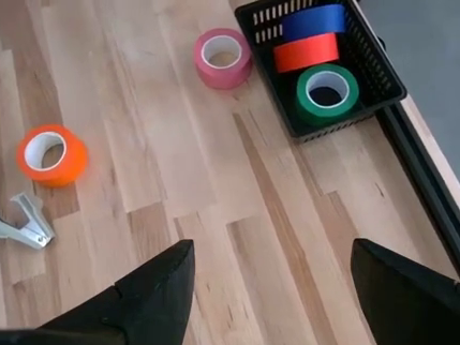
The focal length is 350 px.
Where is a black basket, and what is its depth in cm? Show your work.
Location: (258, 15)
Opposite edges: (266, 81), (369, 30)
Apparent size = √((369 - 266)² + (81 - 30)²) = 115 px
Actual size ≈ 11.3 cm
Depth = focal length × actual size / apparent size = 350 × 11.3 / 115 = 34.4 cm
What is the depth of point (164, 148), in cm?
36.6
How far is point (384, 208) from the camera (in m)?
0.333
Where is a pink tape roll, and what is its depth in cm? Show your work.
Location: (221, 41)
Opposite edges: (222, 28), (222, 88)
Apparent size = 88 - 28 = 60 px
Actual size ≈ 6.6 cm
Depth = focal length × actual size / apparent size = 350 × 6.6 / 60 = 38.5 cm
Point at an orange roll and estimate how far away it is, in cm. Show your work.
Location: (57, 176)
Opposite edges: (26, 134), (76, 178)
Apparent size = √((76 - 26)² + (178 - 134)²) = 67 px
Actual size ≈ 6.7 cm
Depth = focal length × actual size / apparent size = 350 × 6.7 / 67 = 35.0 cm
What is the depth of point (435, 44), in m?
1.363
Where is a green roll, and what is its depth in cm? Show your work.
Location: (326, 75)
Opposite edges: (297, 94), (358, 94)
Apparent size = 358 - 297 = 61 px
Actual size ≈ 6.0 cm
Depth = focal length × actual size / apparent size = 350 × 6.0 / 61 = 34.4 cm
